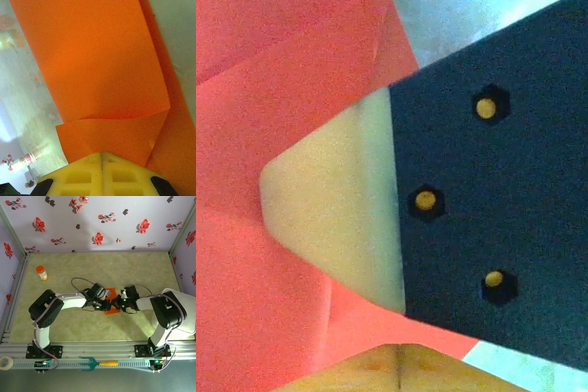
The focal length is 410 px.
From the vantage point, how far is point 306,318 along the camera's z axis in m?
0.103

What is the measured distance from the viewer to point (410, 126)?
0.200ft

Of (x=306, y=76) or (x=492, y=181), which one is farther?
(x=306, y=76)

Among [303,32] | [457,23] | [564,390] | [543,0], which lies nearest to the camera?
[303,32]

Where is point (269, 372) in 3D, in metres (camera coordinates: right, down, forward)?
(-0.030, 0.043, 0.098)

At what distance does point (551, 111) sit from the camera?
0.190 feet

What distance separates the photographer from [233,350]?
3.62 inches

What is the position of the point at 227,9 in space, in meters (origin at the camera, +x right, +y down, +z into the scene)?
(-0.033, -0.038, 0.084)

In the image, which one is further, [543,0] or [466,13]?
[543,0]

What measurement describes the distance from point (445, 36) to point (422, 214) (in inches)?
3.10

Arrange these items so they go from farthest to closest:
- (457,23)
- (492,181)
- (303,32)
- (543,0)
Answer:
(543,0), (457,23), (303,32), (492,181)

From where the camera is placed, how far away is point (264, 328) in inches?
3.79

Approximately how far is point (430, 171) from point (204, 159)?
0.050 m

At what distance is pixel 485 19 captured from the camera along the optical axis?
0.133 metres

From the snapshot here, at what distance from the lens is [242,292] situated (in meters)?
0.092

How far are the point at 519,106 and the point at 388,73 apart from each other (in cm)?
6.0

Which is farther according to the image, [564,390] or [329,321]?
[564,390]

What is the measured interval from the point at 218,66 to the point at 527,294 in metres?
0.073

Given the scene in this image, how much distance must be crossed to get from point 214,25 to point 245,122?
0.019m

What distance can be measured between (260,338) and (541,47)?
0.084 m

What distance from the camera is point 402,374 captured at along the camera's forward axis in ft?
0.243

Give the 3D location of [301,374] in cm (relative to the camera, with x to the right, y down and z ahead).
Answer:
(-2.3, 4.6, 10.4)

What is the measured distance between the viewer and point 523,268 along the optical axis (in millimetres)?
61
